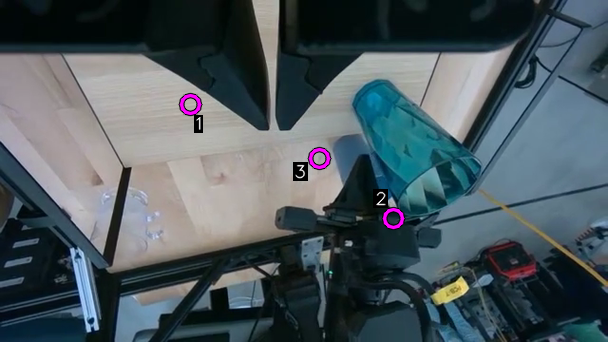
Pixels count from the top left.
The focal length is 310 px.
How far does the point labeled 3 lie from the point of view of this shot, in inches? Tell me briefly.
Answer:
Roughly 20.8 in from the viewpoint.
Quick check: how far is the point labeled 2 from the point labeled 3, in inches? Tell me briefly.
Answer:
Roughly 8.9 in in a straight line.
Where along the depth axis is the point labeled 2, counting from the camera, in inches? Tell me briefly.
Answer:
Around 12.8 in.
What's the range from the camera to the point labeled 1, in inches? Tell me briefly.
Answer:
The depth is 13.5 in.
